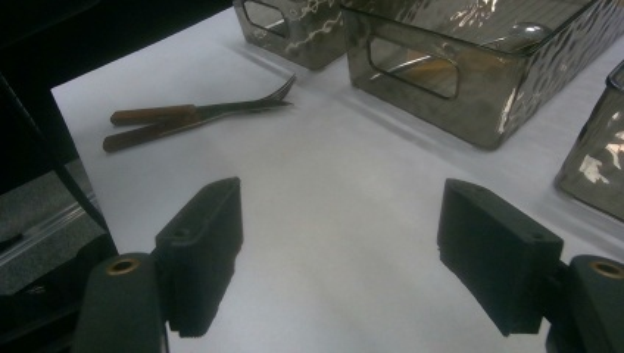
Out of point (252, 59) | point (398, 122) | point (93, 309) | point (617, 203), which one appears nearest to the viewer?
point (93, 309)

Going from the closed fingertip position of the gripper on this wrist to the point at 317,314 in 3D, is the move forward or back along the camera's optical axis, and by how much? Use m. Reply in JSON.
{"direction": "forward", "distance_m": 0.066}

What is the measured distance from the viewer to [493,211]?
7.7cm

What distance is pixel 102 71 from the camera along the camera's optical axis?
0.44 m

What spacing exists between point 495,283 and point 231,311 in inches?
6.10

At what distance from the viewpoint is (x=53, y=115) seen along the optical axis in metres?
1.06

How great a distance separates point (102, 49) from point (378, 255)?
1.14m

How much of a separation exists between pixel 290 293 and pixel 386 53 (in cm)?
19.3

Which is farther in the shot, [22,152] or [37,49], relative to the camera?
[22,152]

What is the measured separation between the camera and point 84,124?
0.36 m

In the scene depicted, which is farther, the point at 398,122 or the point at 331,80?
the point at 331,80

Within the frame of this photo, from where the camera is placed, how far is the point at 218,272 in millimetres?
81

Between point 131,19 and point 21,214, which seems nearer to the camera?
point 131,19

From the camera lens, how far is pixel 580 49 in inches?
9.09

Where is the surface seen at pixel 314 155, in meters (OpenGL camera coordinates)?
(0.002, 0.018, -0.262)

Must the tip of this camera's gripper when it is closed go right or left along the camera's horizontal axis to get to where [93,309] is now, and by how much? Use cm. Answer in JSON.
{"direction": "left", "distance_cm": 4.6}

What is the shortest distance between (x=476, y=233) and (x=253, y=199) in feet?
0.60

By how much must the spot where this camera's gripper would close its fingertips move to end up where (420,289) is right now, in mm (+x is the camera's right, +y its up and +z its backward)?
(52, -56, -65)

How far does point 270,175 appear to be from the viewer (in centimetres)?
25.6

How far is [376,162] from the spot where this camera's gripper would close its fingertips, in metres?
0.14

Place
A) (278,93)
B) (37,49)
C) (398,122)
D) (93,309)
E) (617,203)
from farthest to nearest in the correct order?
(37,49), (278,93), (398,122), (617,203), (93,309)

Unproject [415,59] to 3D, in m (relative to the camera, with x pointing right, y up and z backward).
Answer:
(0.084, 0.094, -0.256)

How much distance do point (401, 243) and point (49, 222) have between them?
1.42 metres

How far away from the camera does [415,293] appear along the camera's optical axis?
0.580ft

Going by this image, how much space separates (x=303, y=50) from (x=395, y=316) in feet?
0.88

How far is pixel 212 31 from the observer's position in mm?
465

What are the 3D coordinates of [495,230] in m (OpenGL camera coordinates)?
(0.043, -0.013, -0.074)
